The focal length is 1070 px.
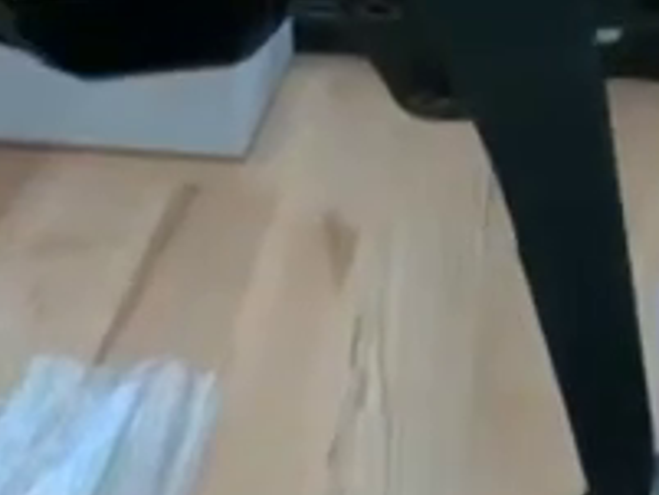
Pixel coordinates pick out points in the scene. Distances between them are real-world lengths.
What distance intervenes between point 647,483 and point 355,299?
0.31 m

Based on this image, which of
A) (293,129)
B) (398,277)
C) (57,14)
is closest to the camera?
(57,14)

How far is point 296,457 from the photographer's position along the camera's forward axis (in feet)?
1.15

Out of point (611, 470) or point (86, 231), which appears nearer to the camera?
point (611, 470)

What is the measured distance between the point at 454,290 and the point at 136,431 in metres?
0.13

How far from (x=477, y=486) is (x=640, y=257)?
142 mm

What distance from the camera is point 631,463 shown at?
0.342 feet

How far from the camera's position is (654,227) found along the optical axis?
44.3 centimetres

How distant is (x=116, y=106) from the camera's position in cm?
49.1

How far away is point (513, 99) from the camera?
108mm

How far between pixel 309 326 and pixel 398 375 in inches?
1.66

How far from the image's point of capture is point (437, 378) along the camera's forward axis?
377 millimetres

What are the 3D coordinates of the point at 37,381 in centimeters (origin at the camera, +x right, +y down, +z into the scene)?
(-9.4, 4.6, 38.8)

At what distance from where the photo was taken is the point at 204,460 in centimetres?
35.4

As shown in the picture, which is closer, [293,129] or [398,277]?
[398,277]

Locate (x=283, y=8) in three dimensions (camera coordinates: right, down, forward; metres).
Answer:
(-0.005, -0.035, 0.167)

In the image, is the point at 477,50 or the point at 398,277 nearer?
the point at 477,50

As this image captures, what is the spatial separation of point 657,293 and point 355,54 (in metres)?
0.23

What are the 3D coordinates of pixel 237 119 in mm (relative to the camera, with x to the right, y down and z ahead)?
(-35, -54, 488)

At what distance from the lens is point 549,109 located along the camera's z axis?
10.7 cm

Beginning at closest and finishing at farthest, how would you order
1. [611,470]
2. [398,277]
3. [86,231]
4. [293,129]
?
[611,470], [398,277], [86,231], [293,129]

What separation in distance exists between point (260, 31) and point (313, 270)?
0.865 feet

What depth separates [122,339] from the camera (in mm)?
404
